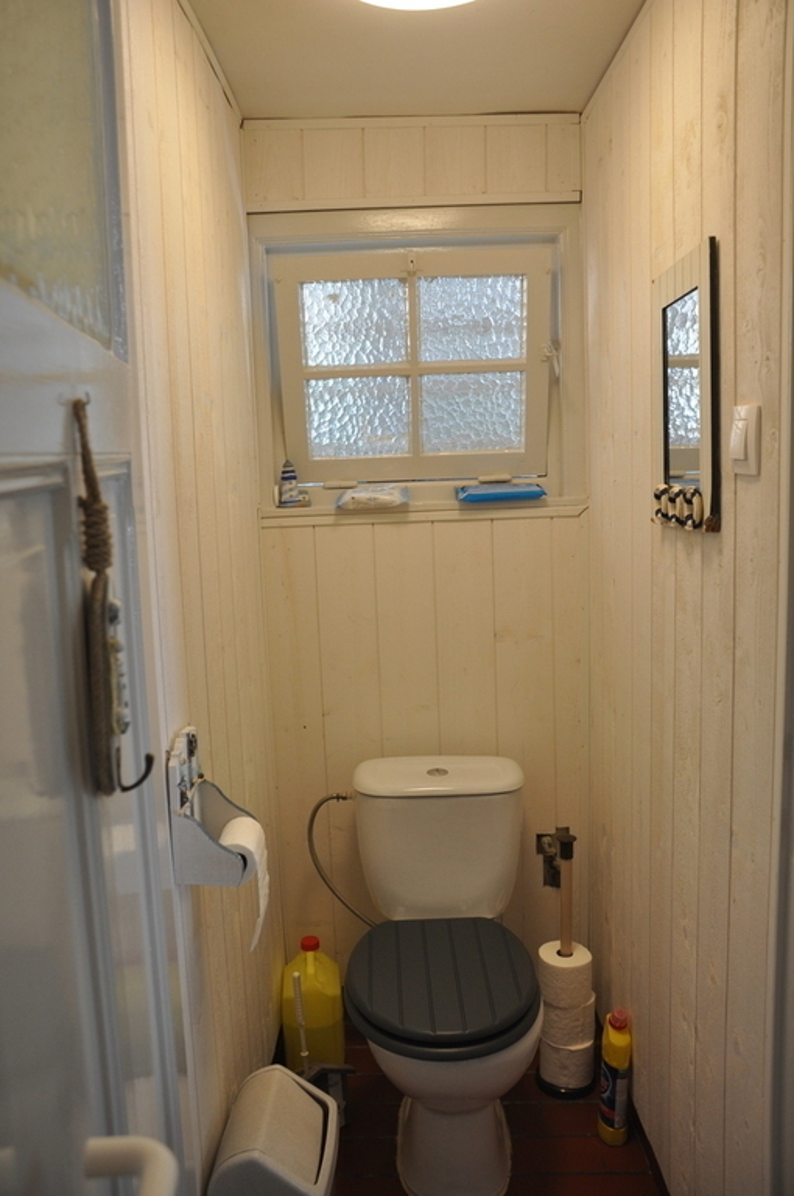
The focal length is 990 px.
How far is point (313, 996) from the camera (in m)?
2.34
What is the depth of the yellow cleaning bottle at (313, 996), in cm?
240.7
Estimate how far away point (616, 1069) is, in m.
2.05
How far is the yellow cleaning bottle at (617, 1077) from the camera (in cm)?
208.2
